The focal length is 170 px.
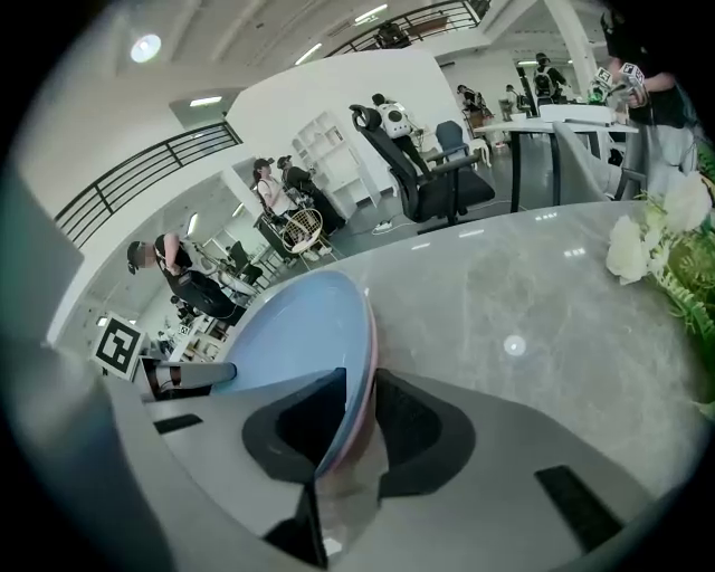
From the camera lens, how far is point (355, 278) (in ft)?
0.77

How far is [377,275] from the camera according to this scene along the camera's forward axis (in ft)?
0.70

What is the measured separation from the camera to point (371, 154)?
252.3 cm

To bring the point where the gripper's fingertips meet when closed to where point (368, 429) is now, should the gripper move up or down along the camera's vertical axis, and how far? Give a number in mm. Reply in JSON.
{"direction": "down", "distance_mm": 56}

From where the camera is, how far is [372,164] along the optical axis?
2654mm

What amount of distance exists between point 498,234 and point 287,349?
255 millimetres

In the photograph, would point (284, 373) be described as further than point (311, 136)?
No

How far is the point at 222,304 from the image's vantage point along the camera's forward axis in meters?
1.17

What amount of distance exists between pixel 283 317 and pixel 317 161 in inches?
143.17

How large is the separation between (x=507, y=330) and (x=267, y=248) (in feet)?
12.84

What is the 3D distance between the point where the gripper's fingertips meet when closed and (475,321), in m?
0.10

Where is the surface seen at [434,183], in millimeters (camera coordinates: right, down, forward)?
(515, -739, 1029)

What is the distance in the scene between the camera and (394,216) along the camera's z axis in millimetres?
2128

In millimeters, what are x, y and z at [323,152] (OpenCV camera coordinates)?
(-705, -2525, 2604)

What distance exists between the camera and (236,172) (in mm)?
2855

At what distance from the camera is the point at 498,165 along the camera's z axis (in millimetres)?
1694

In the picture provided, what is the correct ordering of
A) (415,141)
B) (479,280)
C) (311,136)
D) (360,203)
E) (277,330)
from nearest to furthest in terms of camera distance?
(479,280) < (277,330) < (415,141) < (311,136) < (360,203)

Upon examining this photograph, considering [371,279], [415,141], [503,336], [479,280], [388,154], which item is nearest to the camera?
[503,336]

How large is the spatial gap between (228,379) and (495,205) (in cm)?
206.1

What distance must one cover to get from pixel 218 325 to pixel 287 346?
3.35 metres

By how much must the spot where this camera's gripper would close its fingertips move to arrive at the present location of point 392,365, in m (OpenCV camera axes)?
(0.032, 0.009, 0.018)

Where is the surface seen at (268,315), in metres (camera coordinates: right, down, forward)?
(-0.115, 0.034, 0.192)

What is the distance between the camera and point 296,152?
8.727 ft

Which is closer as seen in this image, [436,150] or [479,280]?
[479,280]

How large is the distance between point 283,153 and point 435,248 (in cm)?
403.2

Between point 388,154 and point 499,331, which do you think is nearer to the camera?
point 499,331

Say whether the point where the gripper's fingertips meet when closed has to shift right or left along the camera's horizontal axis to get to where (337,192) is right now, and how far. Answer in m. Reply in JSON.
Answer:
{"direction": "left", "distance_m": 0.436}
